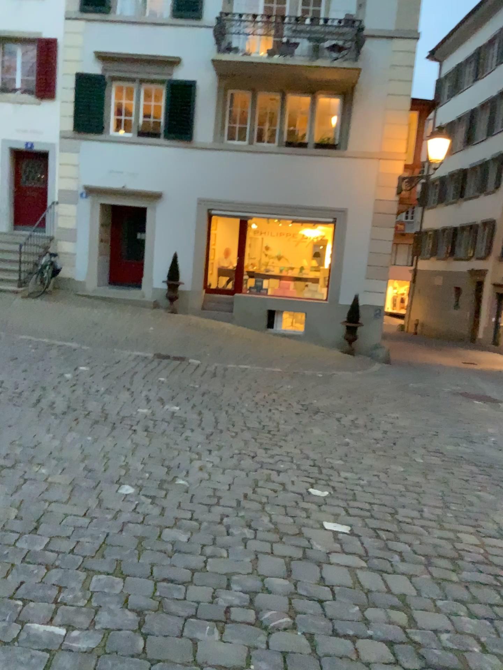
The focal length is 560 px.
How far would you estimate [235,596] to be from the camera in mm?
2301

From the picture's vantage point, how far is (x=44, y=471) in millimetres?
3260

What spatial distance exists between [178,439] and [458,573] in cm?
224

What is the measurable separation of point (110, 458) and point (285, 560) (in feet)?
4.91

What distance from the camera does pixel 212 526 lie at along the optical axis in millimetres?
2906

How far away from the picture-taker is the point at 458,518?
3.61m

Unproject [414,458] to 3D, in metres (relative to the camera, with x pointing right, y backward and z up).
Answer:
(1.40, -4.80, -1.12)

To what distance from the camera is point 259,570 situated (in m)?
2.53

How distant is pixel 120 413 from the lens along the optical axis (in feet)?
15.5

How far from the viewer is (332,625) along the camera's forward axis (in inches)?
87.2

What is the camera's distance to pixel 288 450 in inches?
177

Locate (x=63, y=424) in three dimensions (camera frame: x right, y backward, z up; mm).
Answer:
(-1404, -4180, -721)

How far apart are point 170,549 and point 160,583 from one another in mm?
286

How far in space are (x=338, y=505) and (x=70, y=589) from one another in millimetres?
1801

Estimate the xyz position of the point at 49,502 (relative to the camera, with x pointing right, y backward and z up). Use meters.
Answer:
(-1.03, -2.87, -0.90)

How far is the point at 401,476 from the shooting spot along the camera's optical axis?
14.0ft
